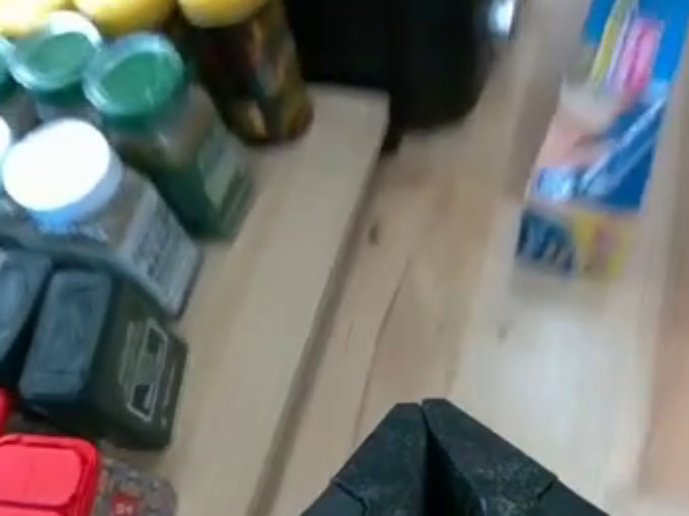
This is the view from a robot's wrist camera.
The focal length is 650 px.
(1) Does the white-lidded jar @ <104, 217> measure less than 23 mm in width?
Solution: nope
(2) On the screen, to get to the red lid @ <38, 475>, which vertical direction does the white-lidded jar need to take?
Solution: down
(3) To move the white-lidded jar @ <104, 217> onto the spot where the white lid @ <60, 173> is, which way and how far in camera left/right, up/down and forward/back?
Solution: left by 13 mm / up by 16 mm / back by 13 mm
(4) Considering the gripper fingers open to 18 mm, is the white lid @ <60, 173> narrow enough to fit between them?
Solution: nope
